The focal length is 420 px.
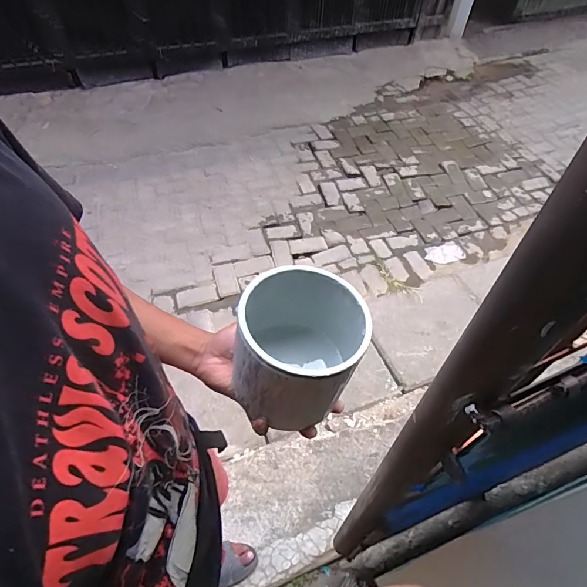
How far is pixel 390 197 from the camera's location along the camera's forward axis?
2.56 metres

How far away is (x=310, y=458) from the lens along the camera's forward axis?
147.5 centimetres

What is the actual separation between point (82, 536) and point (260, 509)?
1.25 metres

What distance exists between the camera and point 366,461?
1449 millimetres

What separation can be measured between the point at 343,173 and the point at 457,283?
3.432ft

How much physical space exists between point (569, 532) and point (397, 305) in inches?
67.96

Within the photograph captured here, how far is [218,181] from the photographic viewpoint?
262.2 cm

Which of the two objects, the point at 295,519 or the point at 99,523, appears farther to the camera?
the point at 295,519

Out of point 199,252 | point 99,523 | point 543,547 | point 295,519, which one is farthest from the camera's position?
point 199,252

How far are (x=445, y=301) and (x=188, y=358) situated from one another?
180.5cm

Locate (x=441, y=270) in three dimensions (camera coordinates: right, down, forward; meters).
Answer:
(0.795, -0.121, 2.238)

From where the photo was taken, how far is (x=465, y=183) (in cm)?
268.7

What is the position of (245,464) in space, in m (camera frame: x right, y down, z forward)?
(-0.174, 0.614, 1.496)

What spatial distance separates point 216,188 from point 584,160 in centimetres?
251.6

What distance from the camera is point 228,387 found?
0.48 meters

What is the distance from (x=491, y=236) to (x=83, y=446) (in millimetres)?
2492

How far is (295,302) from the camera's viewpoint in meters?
0.47

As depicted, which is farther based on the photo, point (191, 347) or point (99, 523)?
point (191, 347)

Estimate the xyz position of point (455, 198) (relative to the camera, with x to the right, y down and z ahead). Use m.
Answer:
(1.004, -0.592, 2.589)

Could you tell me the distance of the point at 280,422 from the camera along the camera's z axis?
0.45m

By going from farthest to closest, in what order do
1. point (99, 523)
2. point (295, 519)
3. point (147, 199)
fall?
point (147, 199), point (295, 519), point (99, 523)

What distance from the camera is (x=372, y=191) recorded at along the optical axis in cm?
257.0

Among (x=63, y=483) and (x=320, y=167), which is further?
(x=320, y=167)
